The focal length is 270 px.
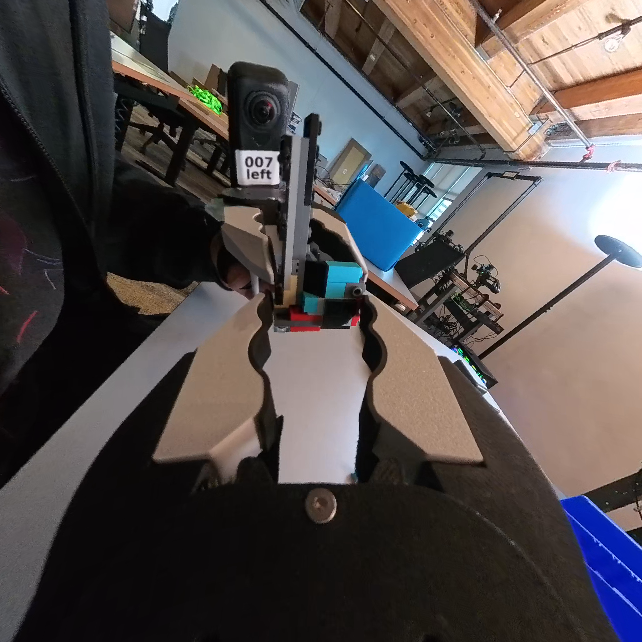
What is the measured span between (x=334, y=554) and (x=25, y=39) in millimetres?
251

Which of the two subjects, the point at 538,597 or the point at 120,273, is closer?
the point at 538,597

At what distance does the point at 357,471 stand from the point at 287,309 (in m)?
0.20

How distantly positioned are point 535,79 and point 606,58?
751 mm

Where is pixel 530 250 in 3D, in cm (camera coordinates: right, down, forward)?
(261.0, -87.7, 335.6)

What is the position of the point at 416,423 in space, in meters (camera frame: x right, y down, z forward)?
(0.025, 0.027, 0.071)

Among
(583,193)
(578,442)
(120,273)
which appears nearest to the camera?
(120,273)

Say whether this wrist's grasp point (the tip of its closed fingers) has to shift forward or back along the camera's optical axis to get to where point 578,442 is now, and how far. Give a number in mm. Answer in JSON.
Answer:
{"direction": "forward", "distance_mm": 1976}

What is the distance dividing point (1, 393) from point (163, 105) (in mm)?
2106

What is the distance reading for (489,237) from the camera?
4107 millimetres

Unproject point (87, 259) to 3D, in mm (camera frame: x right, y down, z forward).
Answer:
(-197, -51, 227)

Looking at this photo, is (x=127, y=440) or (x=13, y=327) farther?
(x=13, y=327)

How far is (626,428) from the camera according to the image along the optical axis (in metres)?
1.95

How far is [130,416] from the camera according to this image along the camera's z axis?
70 millimetres

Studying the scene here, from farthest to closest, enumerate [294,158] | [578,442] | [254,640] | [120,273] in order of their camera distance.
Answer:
[578,442]
[120,273]
[294,158]
[254,640]

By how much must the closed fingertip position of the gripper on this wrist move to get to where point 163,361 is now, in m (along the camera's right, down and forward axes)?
(-0.125, 0.048, 0.063)

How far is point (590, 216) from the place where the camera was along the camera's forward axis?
2922mm

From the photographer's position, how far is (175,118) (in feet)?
7.86

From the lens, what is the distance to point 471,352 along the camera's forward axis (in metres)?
2.66

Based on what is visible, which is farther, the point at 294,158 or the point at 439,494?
the point at 294,158

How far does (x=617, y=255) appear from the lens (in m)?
2.24

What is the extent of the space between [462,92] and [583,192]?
2.12 meters

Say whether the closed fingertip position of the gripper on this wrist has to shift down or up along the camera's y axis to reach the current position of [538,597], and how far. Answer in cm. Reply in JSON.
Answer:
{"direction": "down", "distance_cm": 5.7}

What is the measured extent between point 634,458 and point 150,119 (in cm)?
535.6

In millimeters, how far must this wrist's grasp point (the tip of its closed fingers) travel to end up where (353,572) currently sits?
123

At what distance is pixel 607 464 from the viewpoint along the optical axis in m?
1.93

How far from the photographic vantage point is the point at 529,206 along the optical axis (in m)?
3.69
